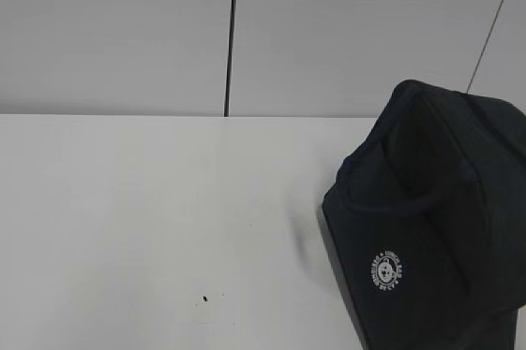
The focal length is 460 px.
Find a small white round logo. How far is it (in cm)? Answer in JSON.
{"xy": [387, 268], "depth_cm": 38.2}
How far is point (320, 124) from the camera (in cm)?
67.0
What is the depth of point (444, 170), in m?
0.34
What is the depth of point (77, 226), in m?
0.49
